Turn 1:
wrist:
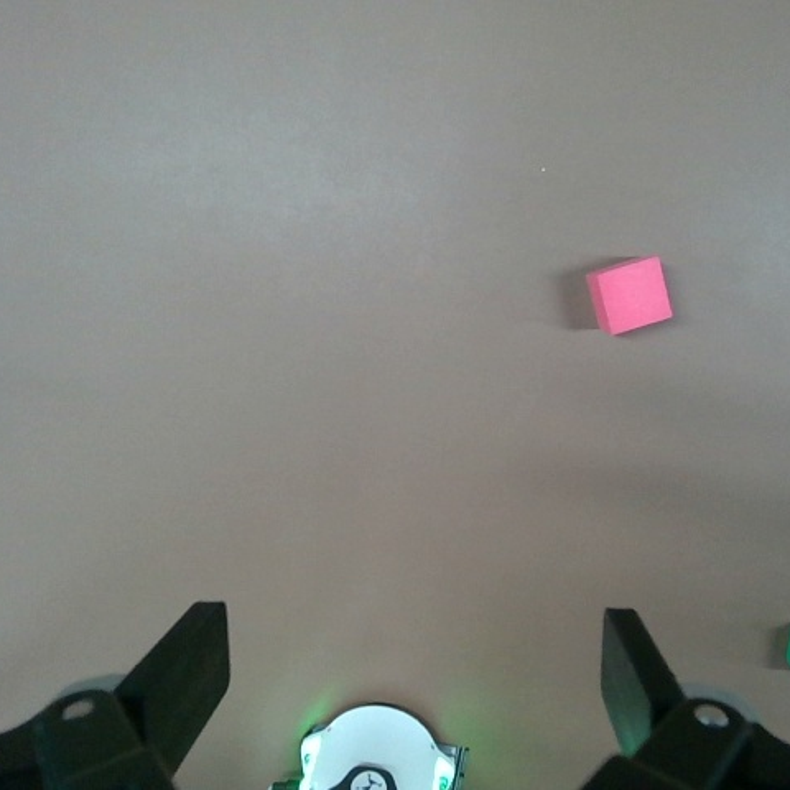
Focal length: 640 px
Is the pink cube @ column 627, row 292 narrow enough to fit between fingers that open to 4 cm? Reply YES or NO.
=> NO
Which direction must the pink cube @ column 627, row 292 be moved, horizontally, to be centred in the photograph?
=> Left
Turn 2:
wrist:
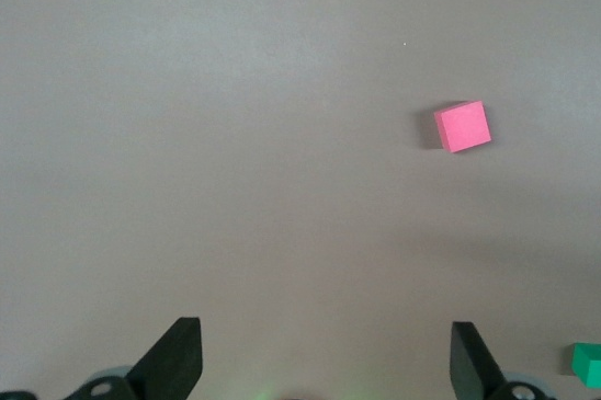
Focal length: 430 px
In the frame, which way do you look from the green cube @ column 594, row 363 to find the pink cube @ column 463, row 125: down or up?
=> Up
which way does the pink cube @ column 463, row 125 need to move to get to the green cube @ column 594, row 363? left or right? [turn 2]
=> Right
